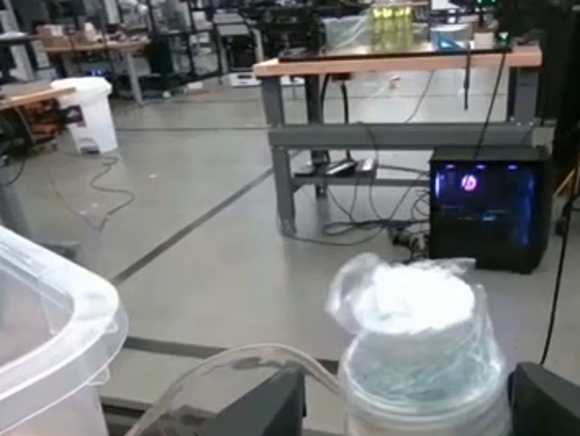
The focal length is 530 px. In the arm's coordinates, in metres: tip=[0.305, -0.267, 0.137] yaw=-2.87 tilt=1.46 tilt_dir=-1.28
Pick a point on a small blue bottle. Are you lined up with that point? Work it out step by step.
Small blue bottle: at (425, 425)
Going straight down, the gripper lands at: (404, 385)
Offset right in the image ~ 0.003 m
Offset up in the image ~ -0.013 m
Image right, in the arm's axes = (cos(yaw), sin(yaw)) = (cos(-2.87), sin(-2.87)) = (-0.963, -0.268)
Image up, in the arm's axes = (-sin(yaw), cos(yaw)) = (0.268, -0.963)
Move = offset right * image right + offset up * image up = 0.003 * (-0.963, -0.268) + (-0.013) * (0.268, -0.963) = (-0.006, 0.012) m
Target = tip + move = (0.305, -0.267) + (-0.006, 0.012) = (0.299, -0.255) m
Distance to move = sqrt((-0.006)**2 + 0.012**2) = 0.013 m
Lined up (within 0.02 m)? 0.013 < 0.02, so yes
